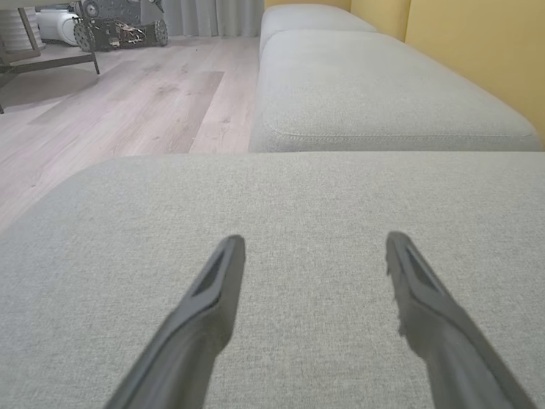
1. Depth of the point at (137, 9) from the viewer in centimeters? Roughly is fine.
The depth is 299 cm.
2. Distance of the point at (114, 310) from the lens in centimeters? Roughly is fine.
About 26 cm.
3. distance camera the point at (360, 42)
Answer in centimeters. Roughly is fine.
I'd say 122 cm.
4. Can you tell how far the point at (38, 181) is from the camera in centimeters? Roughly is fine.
Its depth is about 119 cm.
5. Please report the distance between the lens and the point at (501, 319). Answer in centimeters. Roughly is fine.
It's about 23 cm away.
